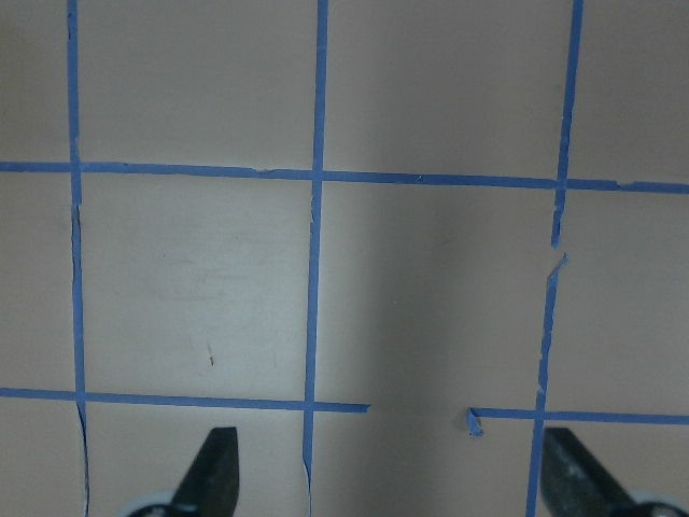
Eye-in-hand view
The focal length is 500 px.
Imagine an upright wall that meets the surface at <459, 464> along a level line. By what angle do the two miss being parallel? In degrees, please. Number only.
90
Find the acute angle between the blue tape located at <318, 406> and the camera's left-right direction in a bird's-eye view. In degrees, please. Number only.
0
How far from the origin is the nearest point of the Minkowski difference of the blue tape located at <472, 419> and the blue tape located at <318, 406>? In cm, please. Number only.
10.0
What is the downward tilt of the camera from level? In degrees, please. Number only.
83
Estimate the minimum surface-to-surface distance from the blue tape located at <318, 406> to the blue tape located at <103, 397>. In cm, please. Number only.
1.1
